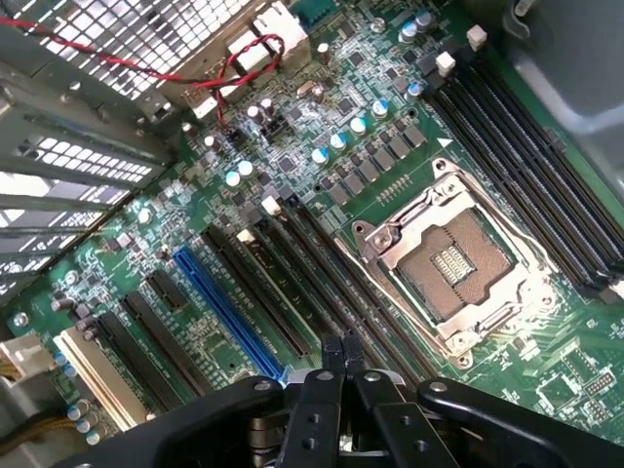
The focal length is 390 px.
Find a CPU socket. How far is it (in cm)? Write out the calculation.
Pixel: (455, 265)
Edges: (402, 311), (506, 216)
Span in pixels = √((506 - 402)² + (311 - 216)²) = 141 px
Real span ≈ 7.6 cm
Distance = focal length · real span / span in pixels = 390 · 7.6 / 141 = 21.0 cm
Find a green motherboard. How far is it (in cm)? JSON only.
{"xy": [553, 361], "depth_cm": 20.8}
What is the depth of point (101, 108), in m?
0.168
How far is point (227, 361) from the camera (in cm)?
22.2
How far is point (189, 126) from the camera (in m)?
0.207
